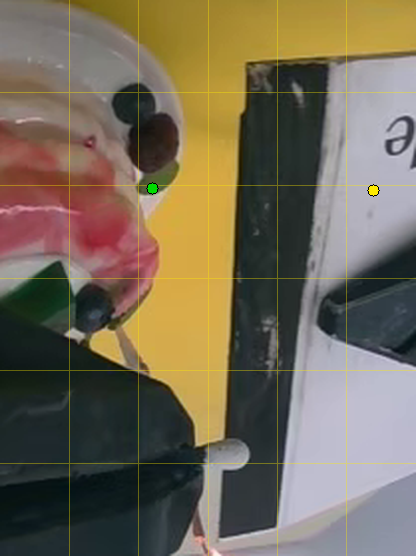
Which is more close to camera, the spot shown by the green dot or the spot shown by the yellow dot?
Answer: The spot shown by the yellow dot
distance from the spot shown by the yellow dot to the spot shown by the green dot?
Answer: Around 0.198 meters
